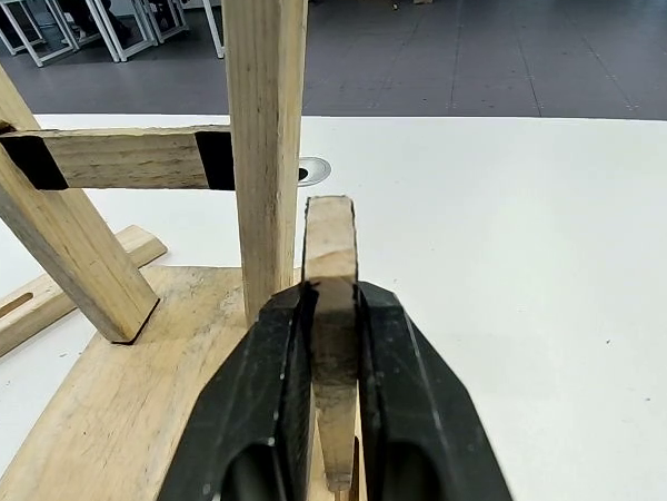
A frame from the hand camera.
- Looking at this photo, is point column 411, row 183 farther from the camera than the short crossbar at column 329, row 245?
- yes
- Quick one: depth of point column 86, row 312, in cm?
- about 19.9 cm
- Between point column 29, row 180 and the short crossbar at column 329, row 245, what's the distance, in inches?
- about 6.4 in
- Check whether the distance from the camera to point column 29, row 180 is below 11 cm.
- no
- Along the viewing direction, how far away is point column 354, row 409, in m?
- about 0.101 m
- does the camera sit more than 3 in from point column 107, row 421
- yes
